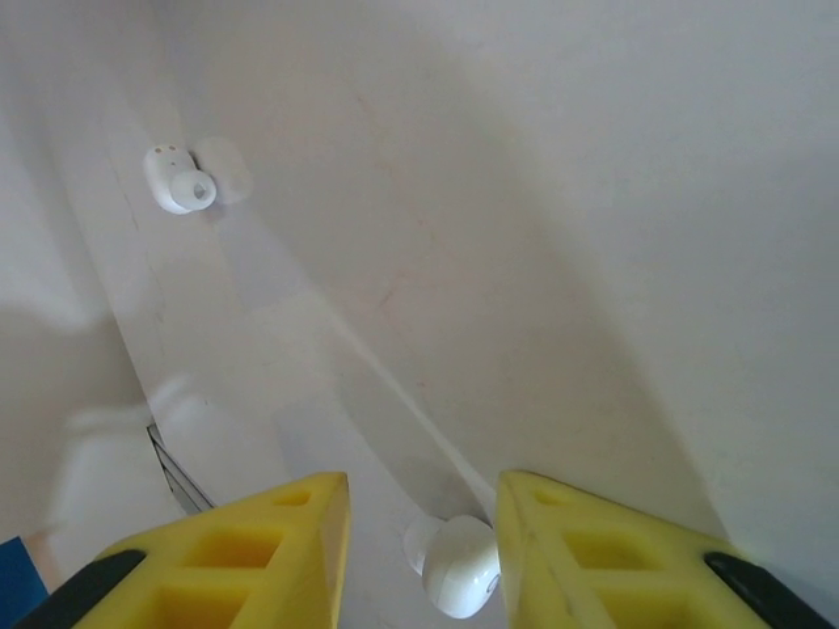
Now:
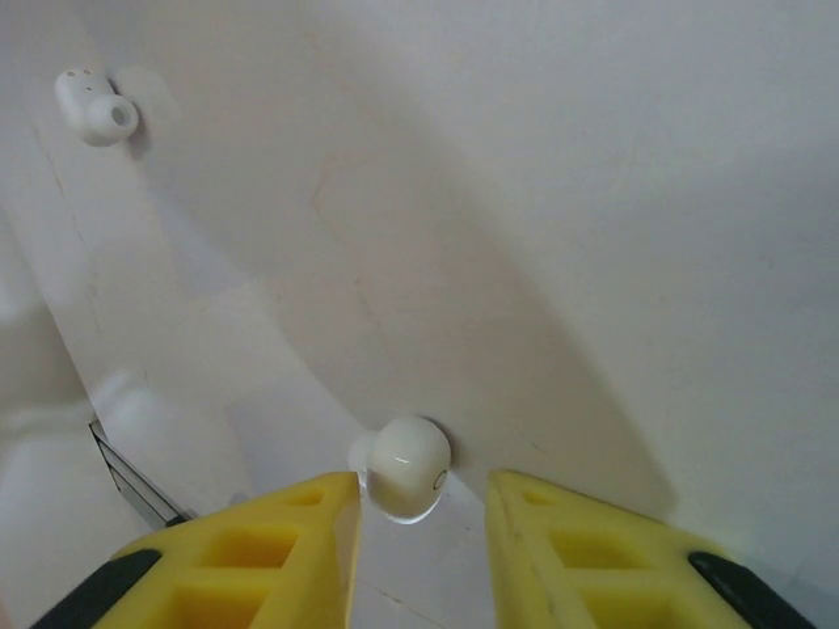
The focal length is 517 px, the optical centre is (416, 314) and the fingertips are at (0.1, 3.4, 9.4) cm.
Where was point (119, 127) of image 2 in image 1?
[198, 201]
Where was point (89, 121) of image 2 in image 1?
[172, 194]
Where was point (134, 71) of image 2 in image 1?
[214, 142]
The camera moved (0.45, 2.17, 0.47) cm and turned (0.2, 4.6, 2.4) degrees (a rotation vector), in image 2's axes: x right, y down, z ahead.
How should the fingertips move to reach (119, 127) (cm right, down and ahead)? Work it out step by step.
Same point in image 1: (198, 201)
Lens distortion: small
Without the rotation = (198, 201) rotated by (-0.2, -4.6, -2.4) degrees = (143, 209)
Parallax in y = 209 − 127 = 82 px
Pixels from centre = 209 − 314 = -105 px
Depth = (focal length × move down − pixels from centre × move ahead) ÷ parallax = (517 × 2.17 − (-105) × 0.47) ÷ 82 = (1121.89 − (-49.35)) ÷ 82 = 1171.24 ÷ 82 = 14.3 cm
Right of the camera = (x − centre x) × depth ÷ focal length = (119 − 416) × 14.3 ÷ 517 = -8.2 cm
Down from the camera = (y − centre y) × depth ÷ focal length = (127 − 314) × 14.3 ÷ 517 = -5.2 cm
From the fingertips = (right, down, depth) − fingertips = (-8.2, -5.2, 14.3) − (0.1, 3.4, 9.4) = (-8.3, -8.6, 4.9) cm
Between the fingers? no
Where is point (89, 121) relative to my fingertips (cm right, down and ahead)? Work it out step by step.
Same point in image 1: (172, 194)
Lens distortion: small
Without the rotation = (172, 194) rotated by (-0.2, -4.6, -2.4) degrees = (114, 202)
Parallax in y = 202 − 121 = 81 px
Pixels from centre = 202 − 314 = -112 px
Depth = (focal length × move down − pixels from centre × move ahead) ÷ parallax = (517 × 2.17 − (-112) × 0.47) ÷ 81 = (1121.89 − (-52.64)) ÷ 81 = 1174.53 ÷ 81 = 14.5 cm
Right of the camera ≈ -9.3 cm
Down from the camera ≈ -5.5 cm
From the fingertips = (right, down, depth) − fingertips = (-9.3, -5.5, 14.5) − (0.1, 3.4, 9.4) = (-9.4, -8.9, 5.1) cm
Between the fingers? no
